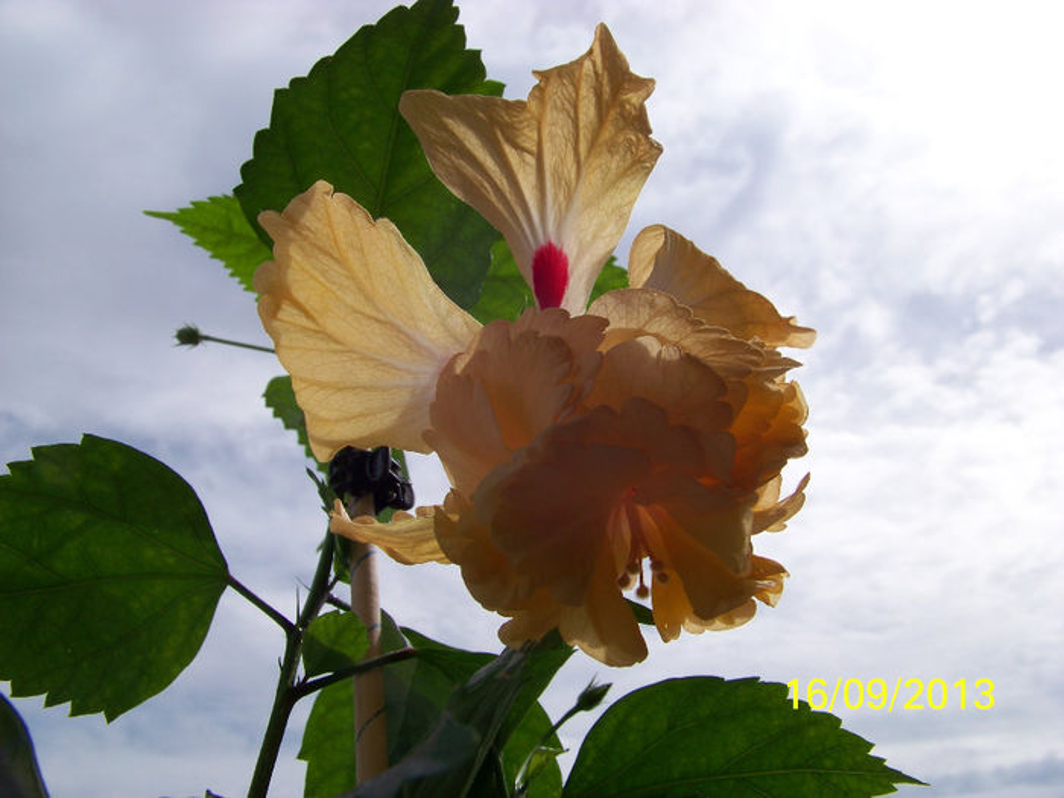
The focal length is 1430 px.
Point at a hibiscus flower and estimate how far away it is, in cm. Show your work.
Location: (552, 382)
Edges: (402, 104), (721, 628)
Size in the image = √((721 - 402)² + (628 - 104)²) = 613 px
Physical size ≈ 15.3 cm
Depth = focal length · physical size / size in the image = 1430 · 15.3 / 613 = 35.7 cm
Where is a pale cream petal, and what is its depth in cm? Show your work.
Location: (549, 158)
Edges: (400, 110), (646, 177)
Size in the image = √((646 - 400)² + (177 - 110)²) = 255 px
Physical size ≈ 6.9 cm
Depth = focal length · physical size / size in the image = 1430 · 6.9 / 255 = 38.7 cm
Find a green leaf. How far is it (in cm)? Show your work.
Location: (724, 747)
Edges: (584, 741), (918, 783)
Size in the image = √((918 - 584)² + (783 - 741)²) = 337 px
Physical size ≈ 10.4 cm
Depth = focal length · physical size / size in the image = 1430 · 10.4 / 337 = 44.1 cm
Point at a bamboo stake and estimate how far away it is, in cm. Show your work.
Location: (374, 677)
Edges: (365, 494), (371, 777)
Size in the image = √((371 - 365)² + (777 - 494)²) = 283 px
Physical size ≈ 8.5 cm
Depth = focal length · physical size / size in the image = 1430 · 8.5 / 283 = 43.0 cm
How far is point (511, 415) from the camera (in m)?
0.347
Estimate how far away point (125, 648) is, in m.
0.430
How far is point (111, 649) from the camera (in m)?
0.428
